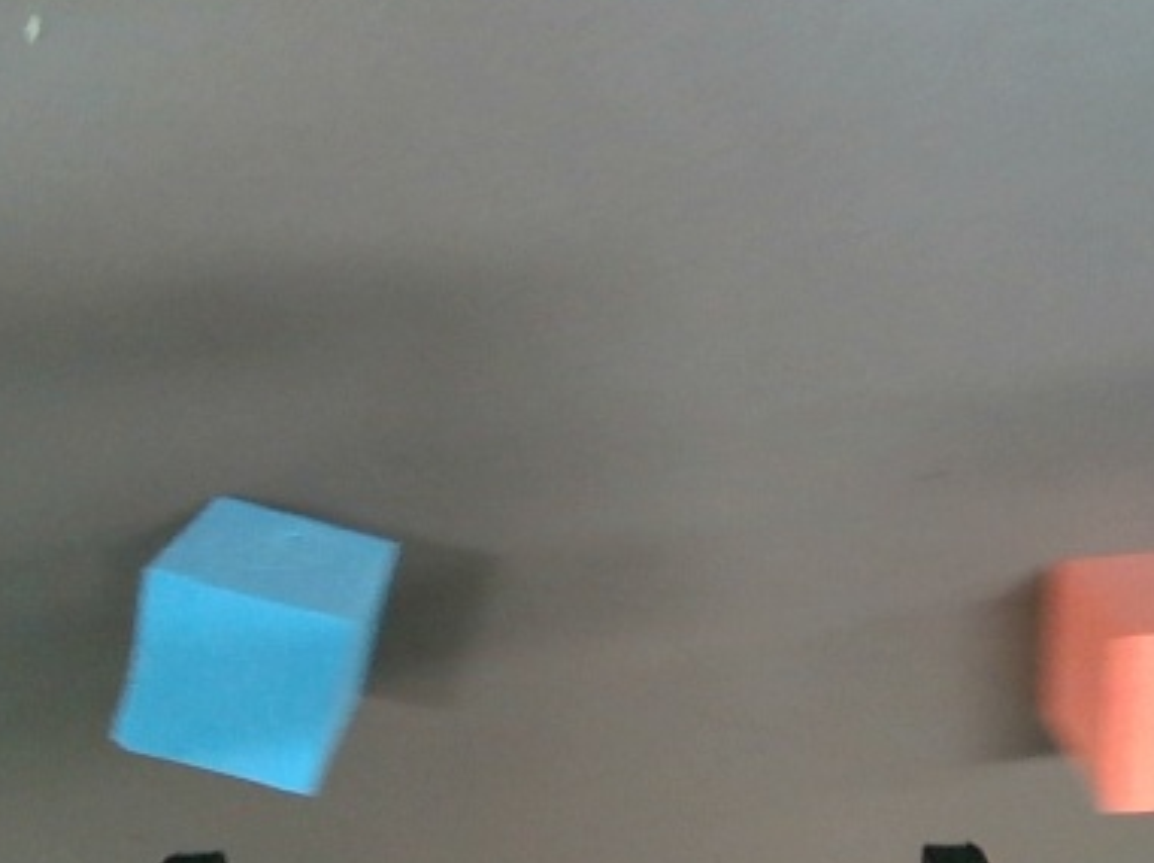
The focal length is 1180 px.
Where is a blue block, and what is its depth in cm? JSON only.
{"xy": [258, 643], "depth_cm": 31.9}
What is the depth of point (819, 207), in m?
0.359
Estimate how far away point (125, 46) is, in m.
0.342
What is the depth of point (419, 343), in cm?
37.0
